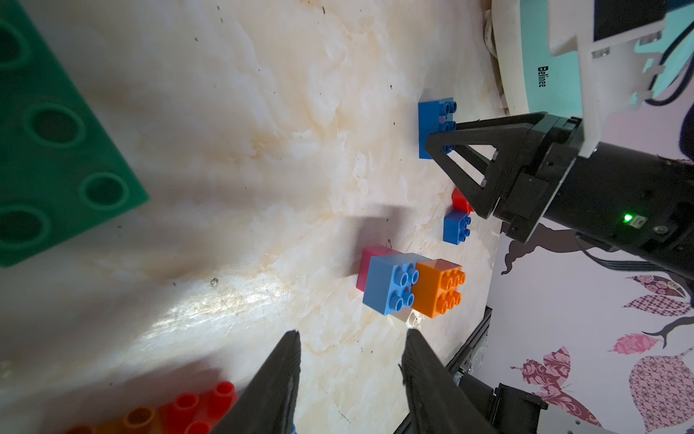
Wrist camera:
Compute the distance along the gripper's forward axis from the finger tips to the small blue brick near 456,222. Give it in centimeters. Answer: 19.7
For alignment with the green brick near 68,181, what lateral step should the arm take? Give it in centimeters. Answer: left: 6.8
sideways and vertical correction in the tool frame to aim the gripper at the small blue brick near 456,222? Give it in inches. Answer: right: 5.2, down: 2.4
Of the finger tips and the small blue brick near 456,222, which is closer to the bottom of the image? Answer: the finger tips
